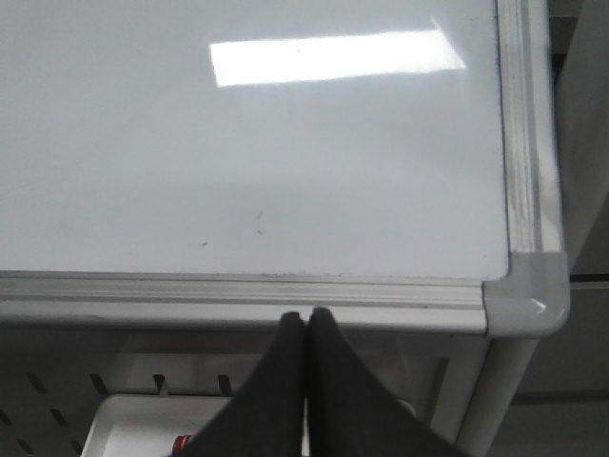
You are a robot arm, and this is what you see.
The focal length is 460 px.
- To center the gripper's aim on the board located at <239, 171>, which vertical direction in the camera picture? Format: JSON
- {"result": "up"}
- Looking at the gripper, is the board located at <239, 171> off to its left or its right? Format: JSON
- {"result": "left"}
